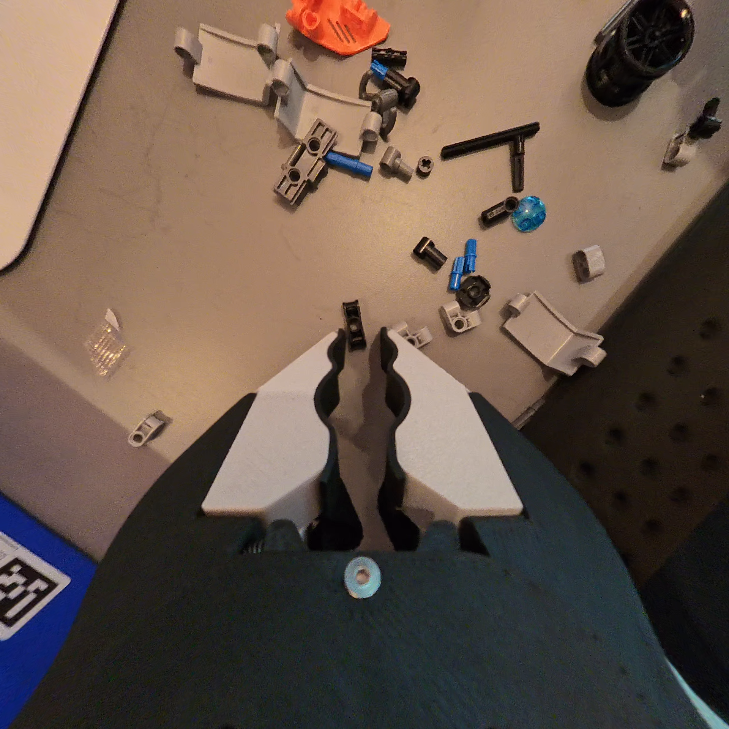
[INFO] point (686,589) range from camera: 0.169 meters.
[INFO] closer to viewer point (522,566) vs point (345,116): Point (522,566).
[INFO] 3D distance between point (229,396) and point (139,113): 0.136 meters.
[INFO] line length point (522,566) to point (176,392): 0.160 meters.
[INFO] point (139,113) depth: 0.140 meters.
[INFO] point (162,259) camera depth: 0.147 meters.
